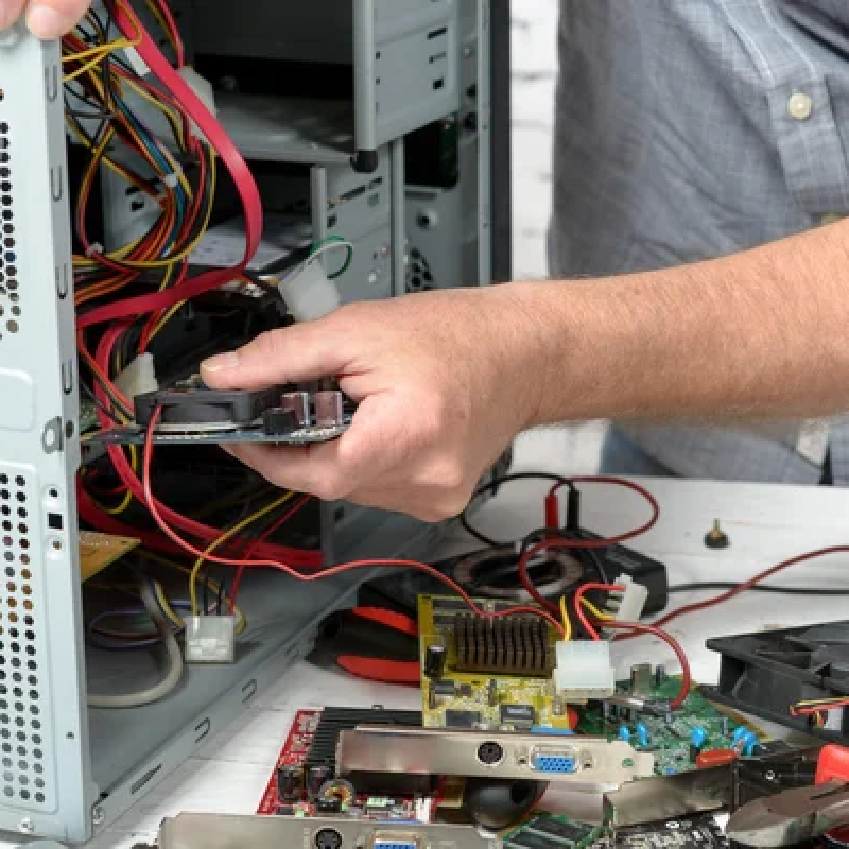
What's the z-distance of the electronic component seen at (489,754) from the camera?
984mm

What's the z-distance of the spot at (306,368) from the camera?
970mm

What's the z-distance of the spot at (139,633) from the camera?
1122mm

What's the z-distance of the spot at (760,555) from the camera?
1262mm

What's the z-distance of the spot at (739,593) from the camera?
1214mm

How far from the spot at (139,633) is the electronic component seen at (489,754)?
207mm

